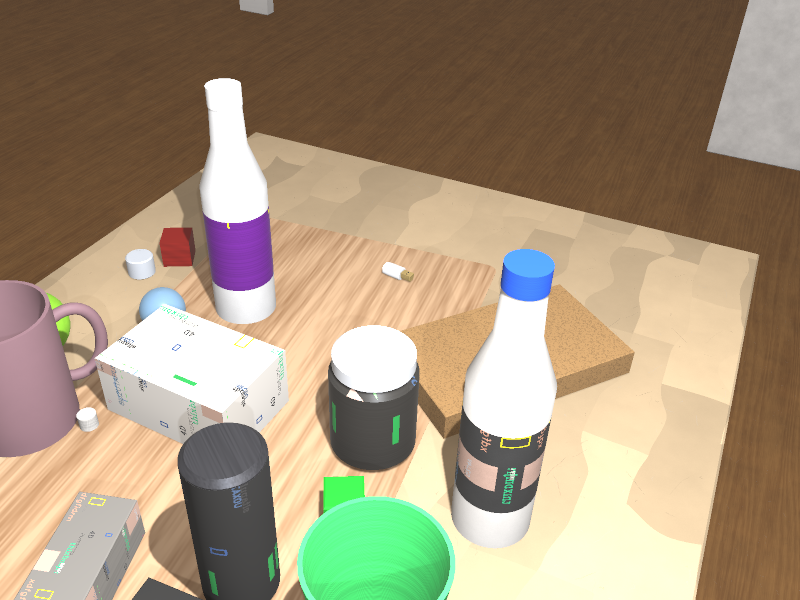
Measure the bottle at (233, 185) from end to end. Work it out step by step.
Real span ≈ 23.4 cm
Edges: (219, 79), (251, 322)
Apparent span = √((251 − 219)² + (322 − 79)²) = 245 px
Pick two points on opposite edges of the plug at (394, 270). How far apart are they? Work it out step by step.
Real span ≈ 3.5 cm
Edges: (383, 266), (412, 278)
Apparent span = √((412 − 383)² + (278 − 266)²) = 31 px
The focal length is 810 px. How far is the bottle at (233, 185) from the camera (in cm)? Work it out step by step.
Depth = focal length × real span ÷ apparent span = 810 × 23.4 ÷ 245 = 77.4 cm
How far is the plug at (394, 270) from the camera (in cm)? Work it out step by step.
Depth = focal length × real span ÷ apparent span = 810 × 3.5 ÷ 31 = 91.5 cm
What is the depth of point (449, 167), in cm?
253.3
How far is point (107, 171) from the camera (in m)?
2.444
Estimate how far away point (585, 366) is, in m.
0.711
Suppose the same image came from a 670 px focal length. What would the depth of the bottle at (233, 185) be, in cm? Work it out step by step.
Depth = focal length × real span ÷ apparent span = 670 × 23.4 ÷ 245 = 64.0 cm
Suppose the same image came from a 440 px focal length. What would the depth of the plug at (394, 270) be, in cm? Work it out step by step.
Depth = focal length × real span ÷ apparent span = 440 × 3.5 ÷ 31 = 49.7 cm
